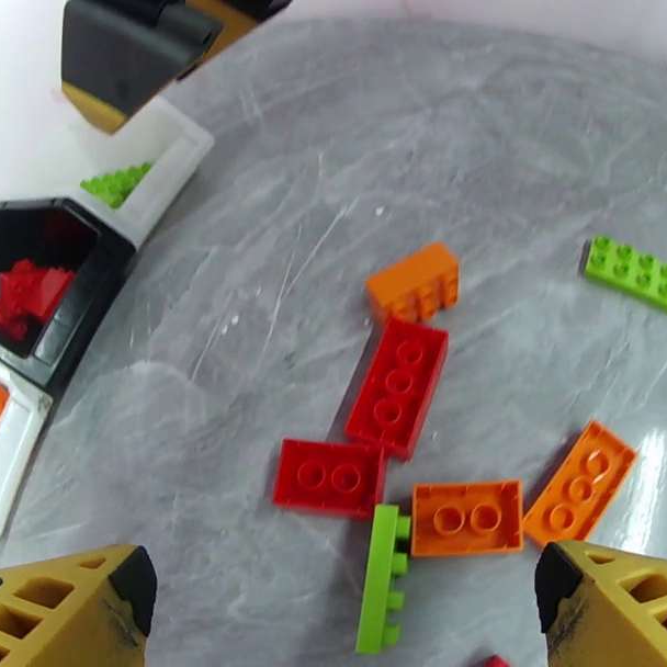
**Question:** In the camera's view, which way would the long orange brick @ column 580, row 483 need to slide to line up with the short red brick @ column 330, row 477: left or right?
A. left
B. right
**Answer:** A

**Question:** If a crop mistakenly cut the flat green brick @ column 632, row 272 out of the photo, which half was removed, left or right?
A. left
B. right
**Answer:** B

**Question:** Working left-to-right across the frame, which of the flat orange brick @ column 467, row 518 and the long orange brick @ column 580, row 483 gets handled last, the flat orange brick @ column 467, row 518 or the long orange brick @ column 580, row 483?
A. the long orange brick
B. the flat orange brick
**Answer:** A

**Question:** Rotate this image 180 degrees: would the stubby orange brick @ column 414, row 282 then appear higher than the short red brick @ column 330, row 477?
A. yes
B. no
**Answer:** B

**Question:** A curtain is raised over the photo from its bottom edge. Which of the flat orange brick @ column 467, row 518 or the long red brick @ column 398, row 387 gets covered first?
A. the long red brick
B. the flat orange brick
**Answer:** B

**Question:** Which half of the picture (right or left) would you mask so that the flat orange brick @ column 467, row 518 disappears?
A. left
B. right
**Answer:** B

